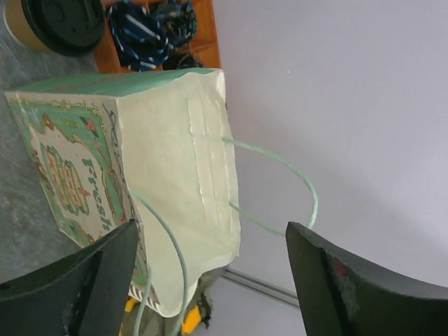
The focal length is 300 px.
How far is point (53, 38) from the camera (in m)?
0.318
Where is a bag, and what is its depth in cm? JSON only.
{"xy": [109, 138], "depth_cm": 22.3}
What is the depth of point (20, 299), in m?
0.061
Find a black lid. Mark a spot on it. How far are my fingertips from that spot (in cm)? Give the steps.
Where the fingertips would meet: at (211, 228), depth ≈ 14.9 cm
Black lid: at (70, 26), depth ≈ 32.4 cm
Forward = object depth - fingertip depth = 32.4 - 14.9 = 17.5 cm
Right of the fingertips ≈ -15.5 cm
Down from the fingertips ≈ -19.4 cm
Distance = √(forward² + right² + down²) = √(17.5² + (-15.5)² + (-19.4)²) = 30.4 cm
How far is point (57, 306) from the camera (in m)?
0.073
